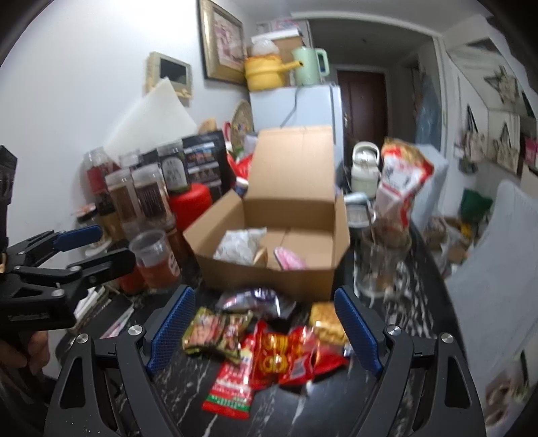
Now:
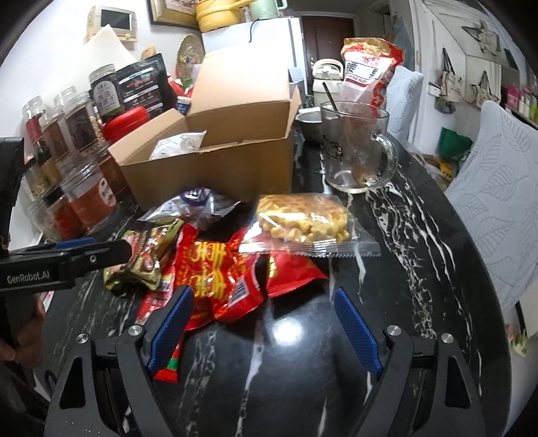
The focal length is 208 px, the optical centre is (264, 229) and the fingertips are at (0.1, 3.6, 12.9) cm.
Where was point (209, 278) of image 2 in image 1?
[278, 360]
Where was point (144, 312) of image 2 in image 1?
[223, 375]
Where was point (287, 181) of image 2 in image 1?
[329, 290]
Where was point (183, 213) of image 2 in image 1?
[252, 305]
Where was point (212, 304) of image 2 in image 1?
[278, 376]
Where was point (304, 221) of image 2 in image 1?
[340, 331]
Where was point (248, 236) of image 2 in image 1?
[303, 334]
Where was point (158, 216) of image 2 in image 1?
[234, 307]
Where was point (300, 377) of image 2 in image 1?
[327, 418]
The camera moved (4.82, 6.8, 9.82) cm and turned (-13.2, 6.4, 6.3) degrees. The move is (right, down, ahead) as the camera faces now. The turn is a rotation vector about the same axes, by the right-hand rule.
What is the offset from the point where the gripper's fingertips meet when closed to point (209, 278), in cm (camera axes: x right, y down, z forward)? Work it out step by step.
Match in image 1: (278, 360)
Lens distortion: too large to triangulate
Depth by eye ≈ 15.3 cm
Right of the camera ≈ -4.3 cm
Down from the camera ≈ 3.8 cm
Offset = (right, down, depth) - fingertips = (-4.3, 3.8, 15.3) - (0.1, 3.6, 12.9) = (-4.4, 0.2, 2.4) cm
Between the fingers? no
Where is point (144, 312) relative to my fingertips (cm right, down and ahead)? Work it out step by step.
Match in image 1: (223, 375)
Lens distortion: too large to triangulate
Depth by eye ≈ 15.7 cm
Right of the camera ≈ -11.1 cm
Down from the camera ≈ 7.7 cm
Offset = (right, down, depth) - fingertips = (-11.1, 7.7, 15.7) - (0.1, 3.6, 12.9) = (-11.2, 4.1, 2.8) cm
Between the fingers? no
